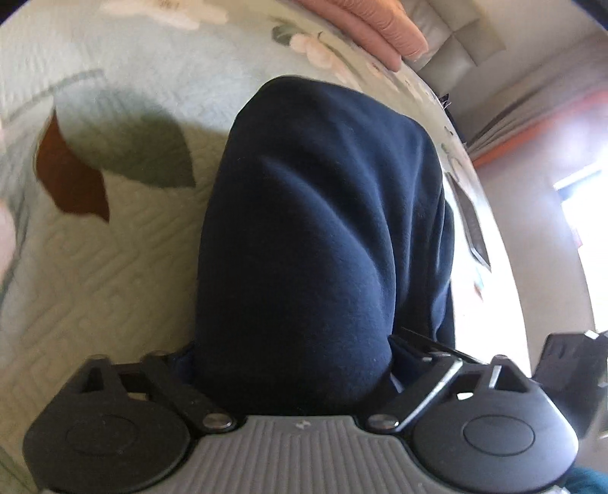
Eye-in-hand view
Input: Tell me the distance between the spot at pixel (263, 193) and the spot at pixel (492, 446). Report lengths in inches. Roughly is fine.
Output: 5
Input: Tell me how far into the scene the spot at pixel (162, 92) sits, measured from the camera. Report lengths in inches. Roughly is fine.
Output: 8
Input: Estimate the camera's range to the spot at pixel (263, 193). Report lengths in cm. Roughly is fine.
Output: 12
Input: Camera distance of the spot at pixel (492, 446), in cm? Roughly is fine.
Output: 4
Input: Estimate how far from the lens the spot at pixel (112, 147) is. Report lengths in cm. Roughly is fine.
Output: 15
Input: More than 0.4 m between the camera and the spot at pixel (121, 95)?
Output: no
